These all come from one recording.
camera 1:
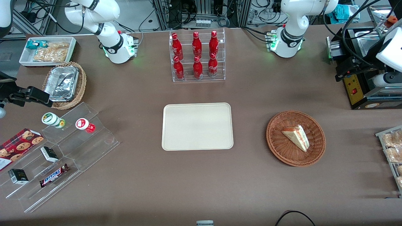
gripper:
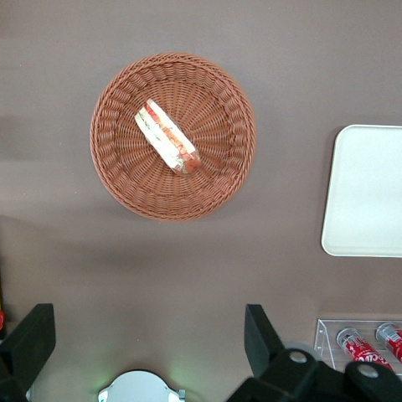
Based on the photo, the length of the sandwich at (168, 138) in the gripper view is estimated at one hundred forty-one millimetres.
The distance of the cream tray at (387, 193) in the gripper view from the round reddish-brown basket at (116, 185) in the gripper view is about five hundred thirty-six millimetres.
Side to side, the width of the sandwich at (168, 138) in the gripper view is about fifty-two millimetres.
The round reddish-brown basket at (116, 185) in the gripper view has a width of two hundred ninety-two millimetres.
